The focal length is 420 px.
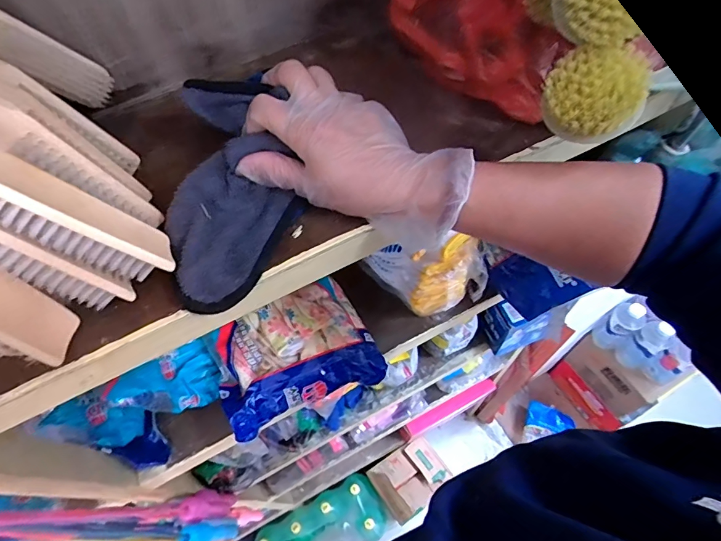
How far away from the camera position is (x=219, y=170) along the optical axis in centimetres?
30.4

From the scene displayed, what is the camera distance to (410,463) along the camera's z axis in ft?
4.602

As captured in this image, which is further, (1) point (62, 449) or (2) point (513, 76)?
(1) point (62, 449)

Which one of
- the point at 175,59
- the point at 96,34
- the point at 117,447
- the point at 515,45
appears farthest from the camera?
the point at 117,447

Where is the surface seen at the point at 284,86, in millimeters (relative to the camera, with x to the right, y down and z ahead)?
(-54, -131, 301)

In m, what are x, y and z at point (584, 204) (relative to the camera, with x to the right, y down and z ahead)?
(0.140, -0.041, 0.264)

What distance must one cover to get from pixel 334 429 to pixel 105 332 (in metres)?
0.583

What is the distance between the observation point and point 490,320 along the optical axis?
0.818m

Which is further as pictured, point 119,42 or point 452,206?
point 119,42

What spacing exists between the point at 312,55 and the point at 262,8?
60mm

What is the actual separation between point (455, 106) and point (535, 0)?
0.095 meters

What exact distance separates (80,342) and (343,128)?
225 mm

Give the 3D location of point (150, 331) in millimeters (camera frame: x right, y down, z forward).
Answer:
(-140, 41, 283)

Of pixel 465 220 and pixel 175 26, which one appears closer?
pixel 465 220

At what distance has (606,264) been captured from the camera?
0.907 ft

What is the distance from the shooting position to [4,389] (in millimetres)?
267

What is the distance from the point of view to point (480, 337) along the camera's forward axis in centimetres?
89.8

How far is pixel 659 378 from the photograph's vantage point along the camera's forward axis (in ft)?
4.496

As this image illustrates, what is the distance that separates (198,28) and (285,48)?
0.087 meters

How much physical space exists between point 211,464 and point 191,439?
164 mm

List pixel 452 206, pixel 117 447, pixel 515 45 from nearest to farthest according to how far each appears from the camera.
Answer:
pixel 452 206
pixel 515 45
pixel 117 447

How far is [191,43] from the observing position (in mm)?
389

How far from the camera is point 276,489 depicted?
1.037 m
